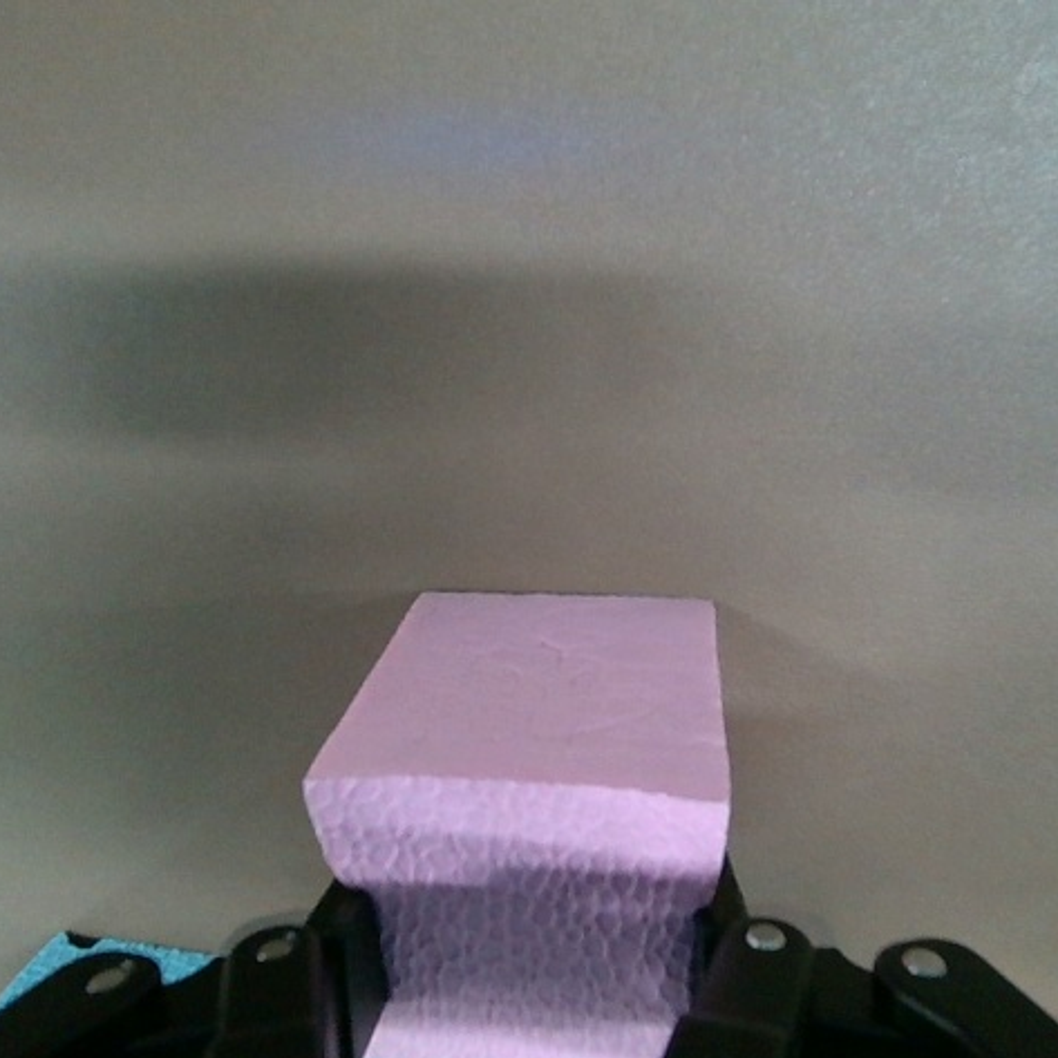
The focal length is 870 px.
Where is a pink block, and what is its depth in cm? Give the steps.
Pixel: (517, 783)
Edges: (318, 833), (725, 833)
Apparent size = 725 - 318 = 407 px
Physical size ≈ 5.7 cm
Depth = focal length · physical size / apparent size = 870 · 5.7 / 407 = 12.2 cm
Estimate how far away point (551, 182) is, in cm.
14.9
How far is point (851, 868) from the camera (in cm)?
19.1
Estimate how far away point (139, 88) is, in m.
0.152
